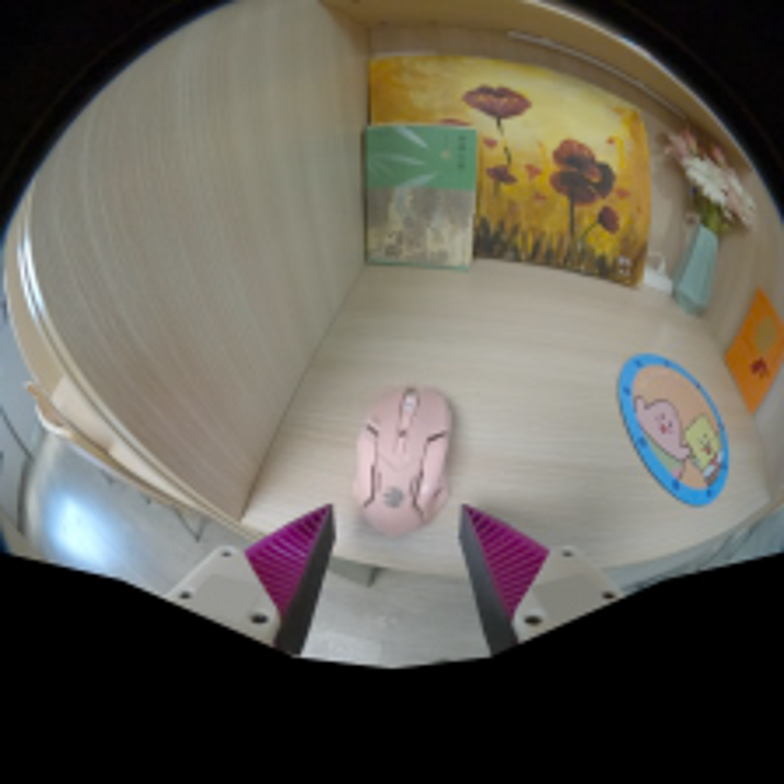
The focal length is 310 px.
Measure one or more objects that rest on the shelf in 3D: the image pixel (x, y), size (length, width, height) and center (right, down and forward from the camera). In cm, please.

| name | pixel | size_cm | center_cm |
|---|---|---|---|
| pink computer mouse | [400, 484] | [11.1, 6.3, 3.9] | [0.9, 4.8, 21.9] |

